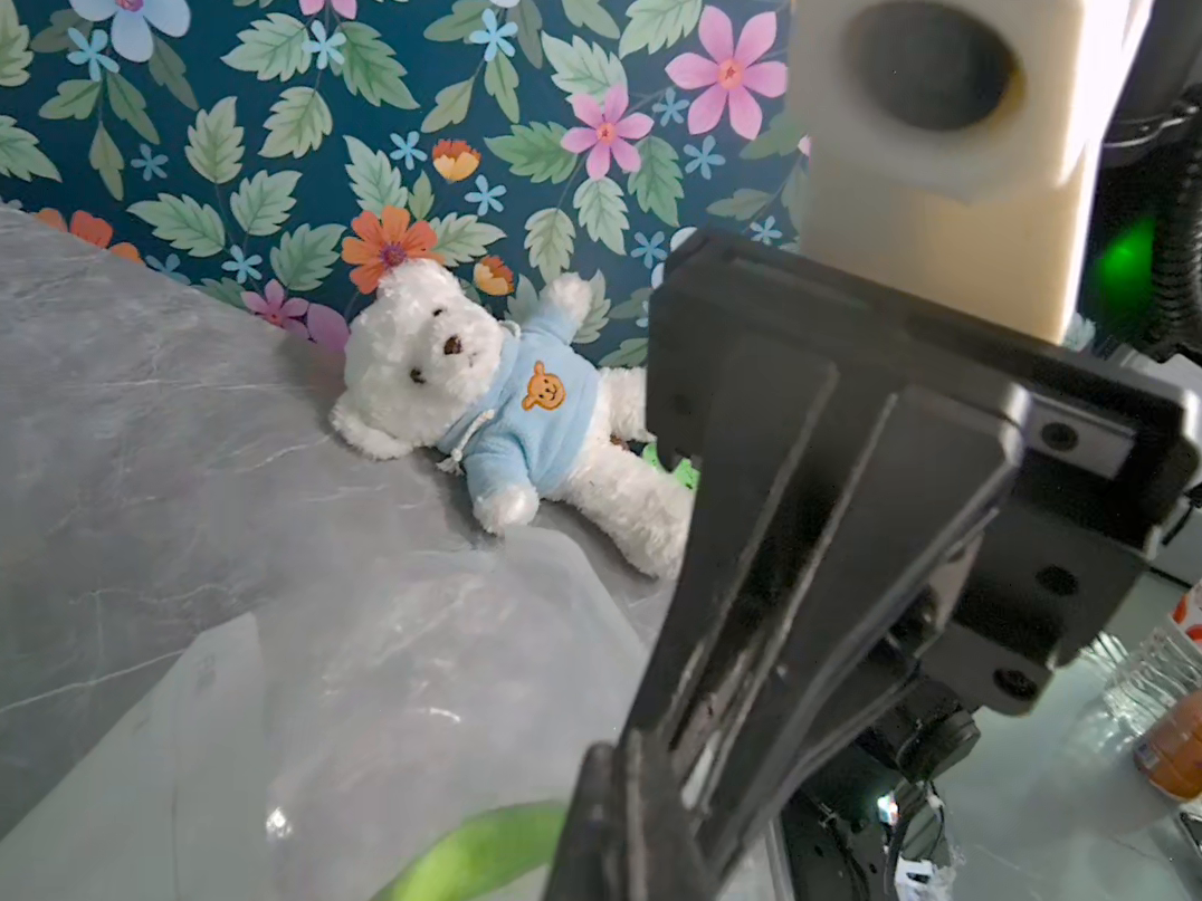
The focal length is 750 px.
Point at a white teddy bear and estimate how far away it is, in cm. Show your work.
Location: (463, 383)
Endpoints: (492, 531), (562, 276)
Apparent span = sqrt((562 - 492)^2 + (531 - 276)^2) = 264 px
True span: about 21.1 cm
Depth = focal length * true span / apparent span = 750 * 21.1 / 264 = 59.9 cm
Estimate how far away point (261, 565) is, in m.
0.442
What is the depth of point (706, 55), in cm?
61.4
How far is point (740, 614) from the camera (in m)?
0.114
